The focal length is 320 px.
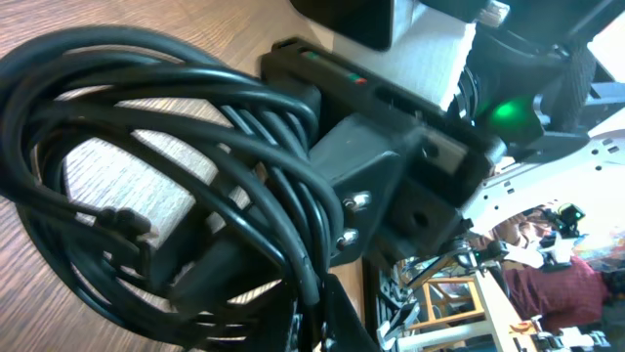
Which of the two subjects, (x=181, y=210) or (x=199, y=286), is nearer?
(x=199, y=286)

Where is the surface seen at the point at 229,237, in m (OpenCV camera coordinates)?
(-0.023, 0.016, 0.087)

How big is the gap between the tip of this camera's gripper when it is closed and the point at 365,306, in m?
0.375

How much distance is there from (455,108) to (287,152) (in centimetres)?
10.4

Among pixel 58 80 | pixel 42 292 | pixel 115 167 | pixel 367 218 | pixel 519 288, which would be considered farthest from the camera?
pixel 519 288

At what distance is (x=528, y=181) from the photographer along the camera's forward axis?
0.385m

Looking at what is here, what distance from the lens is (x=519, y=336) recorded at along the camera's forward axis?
1.473m

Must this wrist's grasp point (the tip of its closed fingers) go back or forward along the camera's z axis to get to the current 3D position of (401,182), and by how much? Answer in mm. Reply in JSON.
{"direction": "forward", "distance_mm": 22}

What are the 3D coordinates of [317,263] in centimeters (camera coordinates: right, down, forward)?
(0.1, 2.3, 8.5)

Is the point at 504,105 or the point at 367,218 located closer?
the point at 367,218

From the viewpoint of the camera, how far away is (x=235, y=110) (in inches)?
2.89

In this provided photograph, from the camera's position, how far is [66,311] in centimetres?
16.4

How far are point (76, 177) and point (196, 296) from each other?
0.158 meters

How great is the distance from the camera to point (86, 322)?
0.557 ft

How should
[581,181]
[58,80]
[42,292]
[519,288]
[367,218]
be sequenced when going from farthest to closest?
1. [519,288]
2. [581,181]
3. [42,292]
4. [367,218]
5. [58,80]

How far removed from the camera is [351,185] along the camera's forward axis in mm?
95

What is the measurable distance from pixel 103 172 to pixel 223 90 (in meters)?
0.187

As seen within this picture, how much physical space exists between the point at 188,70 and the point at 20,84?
0.035 m

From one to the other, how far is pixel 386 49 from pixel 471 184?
0.052 m

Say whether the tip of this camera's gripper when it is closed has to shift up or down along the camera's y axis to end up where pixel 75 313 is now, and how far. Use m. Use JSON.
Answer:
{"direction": "down", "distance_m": 0.039}

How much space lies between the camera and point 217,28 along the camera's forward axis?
41.4 cm

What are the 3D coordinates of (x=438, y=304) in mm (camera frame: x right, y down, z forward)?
(1062, 1075, 2660)

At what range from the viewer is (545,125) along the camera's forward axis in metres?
0.170

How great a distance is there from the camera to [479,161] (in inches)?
3.92

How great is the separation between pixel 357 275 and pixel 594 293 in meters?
2.424

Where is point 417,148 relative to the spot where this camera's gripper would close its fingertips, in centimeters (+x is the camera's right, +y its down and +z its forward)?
(3.6, -4.3, 1.1)
